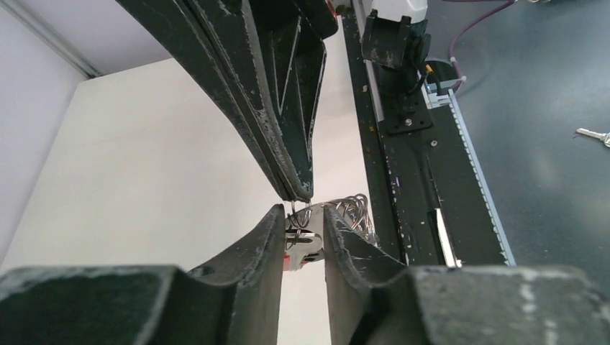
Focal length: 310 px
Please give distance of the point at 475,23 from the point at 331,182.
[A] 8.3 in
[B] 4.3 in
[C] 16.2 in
C
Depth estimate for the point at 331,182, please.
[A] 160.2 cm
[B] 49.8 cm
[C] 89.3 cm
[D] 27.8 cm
B
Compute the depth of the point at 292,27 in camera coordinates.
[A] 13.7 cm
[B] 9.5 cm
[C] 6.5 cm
A
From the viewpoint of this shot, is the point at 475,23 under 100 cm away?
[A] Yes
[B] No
A
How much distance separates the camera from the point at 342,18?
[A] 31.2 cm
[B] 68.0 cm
B
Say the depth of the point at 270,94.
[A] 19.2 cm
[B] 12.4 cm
B
